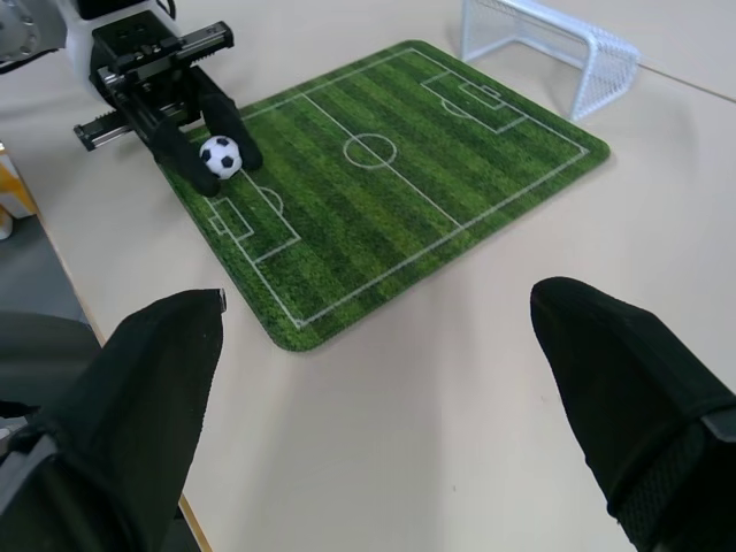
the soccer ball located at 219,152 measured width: 2.2 cm.
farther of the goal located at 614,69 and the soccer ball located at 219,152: The goal.
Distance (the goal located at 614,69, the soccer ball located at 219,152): 25.1 cm.
